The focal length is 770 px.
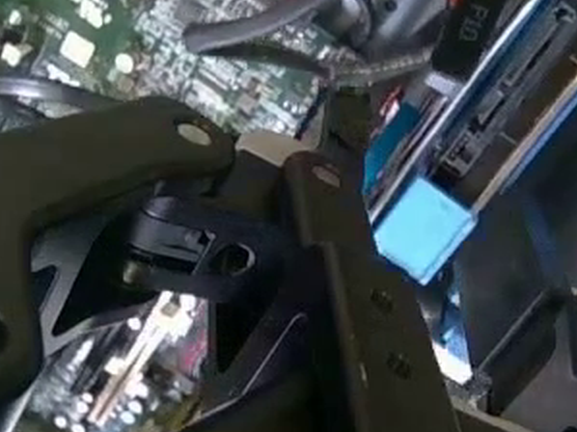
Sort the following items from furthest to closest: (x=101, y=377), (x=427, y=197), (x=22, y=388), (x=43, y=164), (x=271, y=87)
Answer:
(x=101, y=377) → (x=271, y=87) → (x=427, y=197) → (x=43, y=164) → (x=22, y=388)

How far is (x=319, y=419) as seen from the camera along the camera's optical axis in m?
0.079

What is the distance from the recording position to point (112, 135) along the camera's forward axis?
0.100 m

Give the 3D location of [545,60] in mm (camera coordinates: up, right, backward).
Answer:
(41, 68, -195)

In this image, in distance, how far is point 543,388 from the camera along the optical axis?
109 mm

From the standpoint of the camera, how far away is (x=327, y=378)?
0.081 metres

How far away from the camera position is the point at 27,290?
0.074 m

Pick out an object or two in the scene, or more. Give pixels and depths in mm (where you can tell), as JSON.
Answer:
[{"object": "disk", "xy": [504, 108], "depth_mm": 202}, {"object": "black wire connector", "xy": [467, 10]}]

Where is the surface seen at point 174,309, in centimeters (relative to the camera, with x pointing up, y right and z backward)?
(-4.7, -5.6, -39.9)

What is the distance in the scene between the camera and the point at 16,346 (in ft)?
0.224

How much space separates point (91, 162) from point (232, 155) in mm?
22

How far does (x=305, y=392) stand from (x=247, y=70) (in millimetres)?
284

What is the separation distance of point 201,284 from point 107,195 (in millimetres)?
21

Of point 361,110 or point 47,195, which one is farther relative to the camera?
point 361,110

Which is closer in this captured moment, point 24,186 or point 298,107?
point 24,186

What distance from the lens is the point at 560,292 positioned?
0.120m

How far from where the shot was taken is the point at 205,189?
108 mm

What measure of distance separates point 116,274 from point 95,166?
16 millimetres
